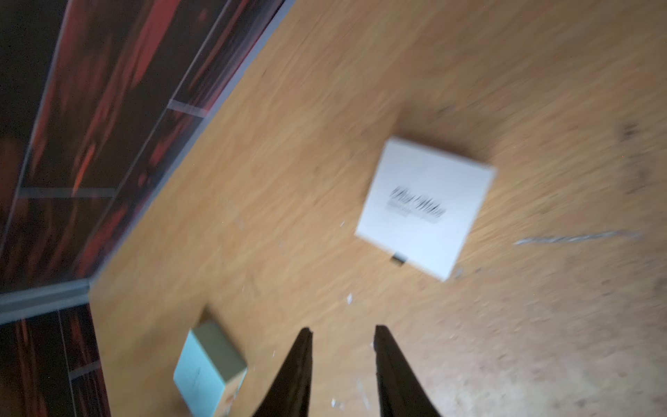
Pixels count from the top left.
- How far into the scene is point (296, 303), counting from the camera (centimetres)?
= 28.2
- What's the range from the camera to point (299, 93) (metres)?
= 0.279
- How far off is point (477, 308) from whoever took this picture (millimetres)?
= 191
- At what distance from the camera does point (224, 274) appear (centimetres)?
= 35.1
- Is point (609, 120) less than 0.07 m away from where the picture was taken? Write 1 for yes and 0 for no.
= 0
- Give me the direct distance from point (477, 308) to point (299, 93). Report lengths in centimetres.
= 27.2
